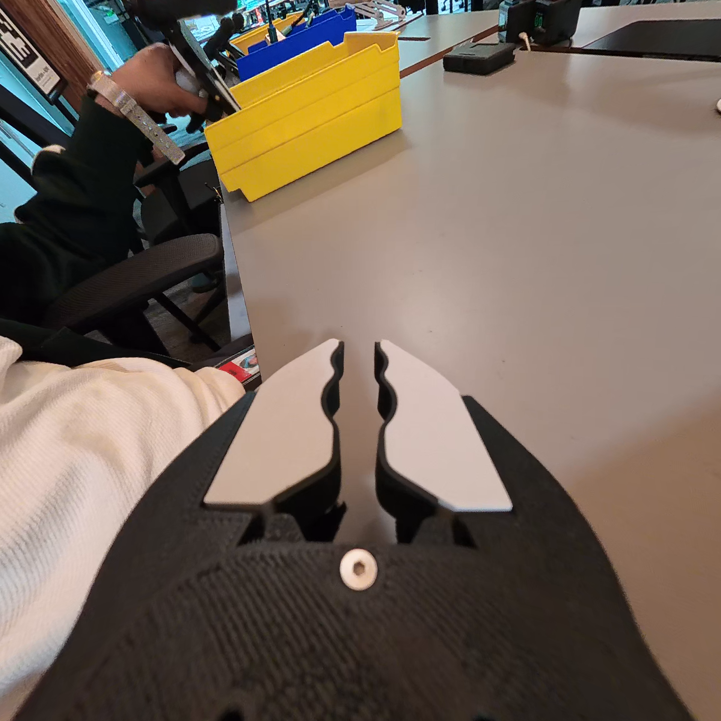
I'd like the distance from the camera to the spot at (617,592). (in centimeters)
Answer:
About 5.2 cm.
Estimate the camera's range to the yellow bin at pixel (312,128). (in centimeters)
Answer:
About 42.3 cm.
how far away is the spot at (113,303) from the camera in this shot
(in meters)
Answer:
About 0.340 m.
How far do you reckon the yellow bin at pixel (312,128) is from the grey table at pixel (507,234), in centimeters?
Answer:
About 32.8 cm.
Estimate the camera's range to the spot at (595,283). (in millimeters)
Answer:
About 213 mm.
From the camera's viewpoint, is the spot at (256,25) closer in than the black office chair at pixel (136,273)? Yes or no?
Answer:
No.
